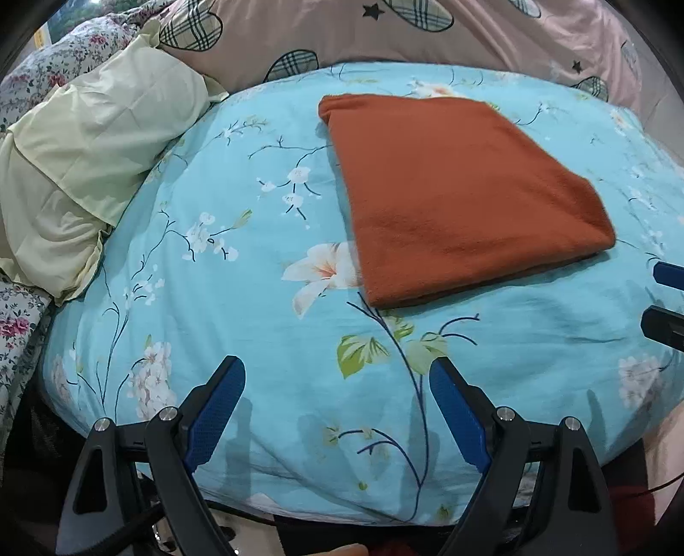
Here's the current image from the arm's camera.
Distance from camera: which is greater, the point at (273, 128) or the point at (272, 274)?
the point at (273, 128)
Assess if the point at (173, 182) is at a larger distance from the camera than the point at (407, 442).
yes
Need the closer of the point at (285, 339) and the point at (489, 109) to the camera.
the point at (285, 339)
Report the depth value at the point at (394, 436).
4.8 inches
